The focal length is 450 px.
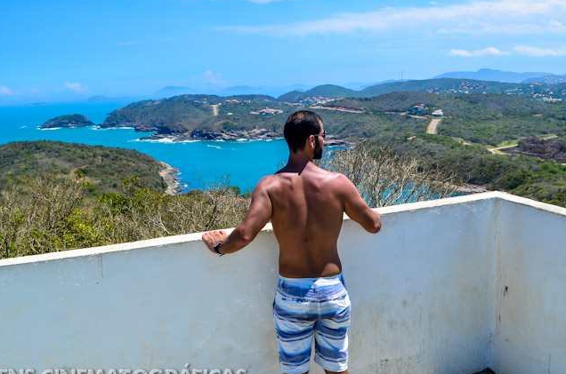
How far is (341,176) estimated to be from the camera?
5.85 ft

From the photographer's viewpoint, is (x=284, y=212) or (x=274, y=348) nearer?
(x=284, y=212)

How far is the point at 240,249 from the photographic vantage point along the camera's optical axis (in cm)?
186

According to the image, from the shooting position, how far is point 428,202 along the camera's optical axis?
90.8 inches

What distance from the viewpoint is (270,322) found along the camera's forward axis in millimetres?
2093

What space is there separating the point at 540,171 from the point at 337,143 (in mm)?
18631

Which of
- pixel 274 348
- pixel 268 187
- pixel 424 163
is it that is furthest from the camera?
pixel 424 163

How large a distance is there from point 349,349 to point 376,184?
879 centimetres

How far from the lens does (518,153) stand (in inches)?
1457

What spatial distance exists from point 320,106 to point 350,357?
231 feet

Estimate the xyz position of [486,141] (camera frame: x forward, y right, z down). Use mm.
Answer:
(42283, 19297, -4316)

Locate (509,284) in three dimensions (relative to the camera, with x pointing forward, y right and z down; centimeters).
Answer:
(242, 122, 52)

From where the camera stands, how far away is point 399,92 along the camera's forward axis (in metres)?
75.9

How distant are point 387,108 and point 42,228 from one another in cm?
6415

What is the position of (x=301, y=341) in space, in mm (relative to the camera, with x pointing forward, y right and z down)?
(1788, 72, 609)

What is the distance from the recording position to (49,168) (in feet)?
93.1

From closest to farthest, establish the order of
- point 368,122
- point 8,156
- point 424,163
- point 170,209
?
point 170,209
point 424,163
point 8,156
point 368,122

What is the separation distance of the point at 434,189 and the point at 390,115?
5065 cm

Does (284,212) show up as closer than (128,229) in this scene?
Yes

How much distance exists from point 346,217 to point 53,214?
257 inches

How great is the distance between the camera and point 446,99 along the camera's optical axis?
70.6 m

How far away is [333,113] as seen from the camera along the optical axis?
196 feet

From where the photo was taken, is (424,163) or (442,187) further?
(424,163)
